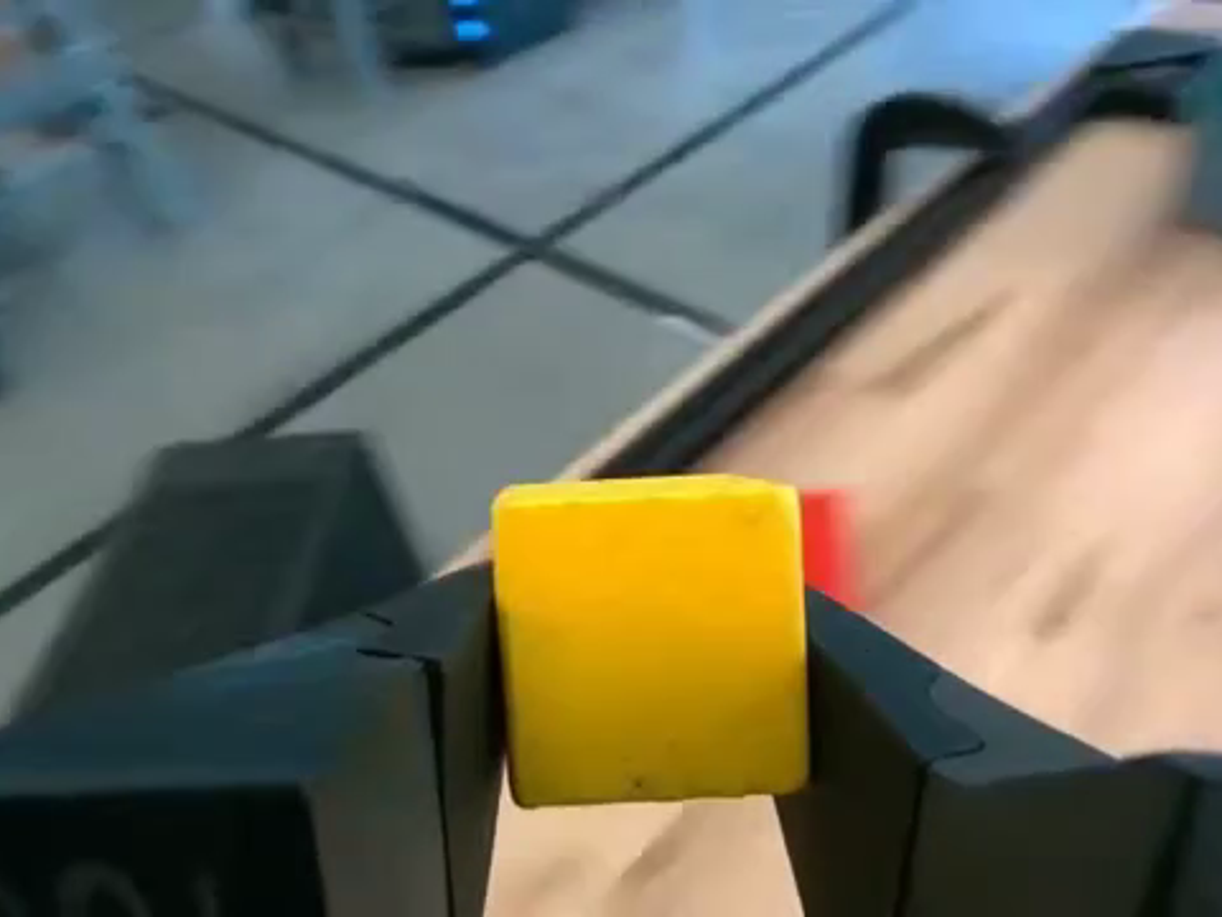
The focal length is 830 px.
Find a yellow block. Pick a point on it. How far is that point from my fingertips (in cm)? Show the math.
Where the fingertips would meet: at (624, 610), depth: about 11.0 cm
Yellow block: at (647, 635), depth: about 8.3 cm
Forward = object depth - fingertip depth = 8.3 - 11.0 = -2.7 cm
Right of the fingertips: about 0.0 cm
Down from the fingertips: about -0.2 cm
Total distance = sqrt(forward^2 + right^2 + down^2) = sqrt((-2.7)^2 + 0.0^2 + (-0.2)^2) = 2.7 cm
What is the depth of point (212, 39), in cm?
400.1
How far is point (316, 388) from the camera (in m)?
1.918
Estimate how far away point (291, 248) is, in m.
2.417
